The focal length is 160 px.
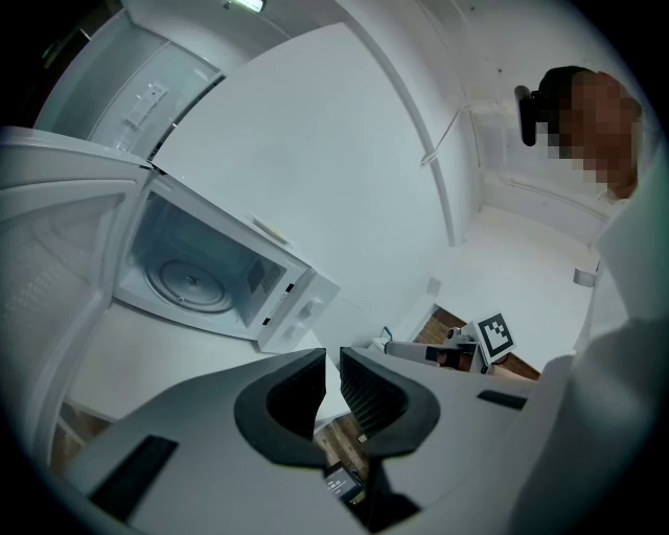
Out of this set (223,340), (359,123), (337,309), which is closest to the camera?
(223,340)

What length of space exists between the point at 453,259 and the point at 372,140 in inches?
67.62

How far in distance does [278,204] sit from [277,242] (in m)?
0.388

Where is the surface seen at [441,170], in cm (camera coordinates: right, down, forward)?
(83.8, -77.4, 97.1)

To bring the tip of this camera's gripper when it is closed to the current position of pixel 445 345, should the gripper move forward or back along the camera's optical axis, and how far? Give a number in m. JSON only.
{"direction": "forward", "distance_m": 0.072}

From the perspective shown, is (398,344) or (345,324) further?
(345,324)

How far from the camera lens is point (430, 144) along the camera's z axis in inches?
32.65

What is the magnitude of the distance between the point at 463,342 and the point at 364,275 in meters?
0.874

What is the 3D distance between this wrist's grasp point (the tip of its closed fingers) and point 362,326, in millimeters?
1294

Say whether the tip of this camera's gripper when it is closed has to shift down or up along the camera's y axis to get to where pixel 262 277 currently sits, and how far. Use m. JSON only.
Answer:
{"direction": "up", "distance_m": 0.034}

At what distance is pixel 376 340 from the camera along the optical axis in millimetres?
1269

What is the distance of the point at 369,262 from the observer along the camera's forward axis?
3.345 ft

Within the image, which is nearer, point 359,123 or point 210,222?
point 210,222

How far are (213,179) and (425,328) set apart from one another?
233.5 centimetres

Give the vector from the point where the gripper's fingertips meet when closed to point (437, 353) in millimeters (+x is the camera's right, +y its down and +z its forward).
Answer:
(133, 61, 69)

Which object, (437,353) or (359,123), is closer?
(437,353)

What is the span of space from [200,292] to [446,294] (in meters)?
2.153

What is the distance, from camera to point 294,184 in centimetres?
59.4

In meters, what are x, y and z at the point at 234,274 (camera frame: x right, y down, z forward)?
(-0.339, 0.015, 0.489)

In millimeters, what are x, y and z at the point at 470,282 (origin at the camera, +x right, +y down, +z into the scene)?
(1608, 148, 1513)

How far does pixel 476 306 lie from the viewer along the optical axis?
1390mm

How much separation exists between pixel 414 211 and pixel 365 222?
0.488m

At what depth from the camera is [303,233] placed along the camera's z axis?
70.9 centimetres

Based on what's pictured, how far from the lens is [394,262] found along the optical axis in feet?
3.833

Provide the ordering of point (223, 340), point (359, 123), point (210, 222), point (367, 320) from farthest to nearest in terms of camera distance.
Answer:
point (367, 320)
point (359, 123)
point (223, 340)
point (210, 222)

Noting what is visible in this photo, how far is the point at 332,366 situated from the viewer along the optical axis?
0.505 metres

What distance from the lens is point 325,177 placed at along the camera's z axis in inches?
25.39
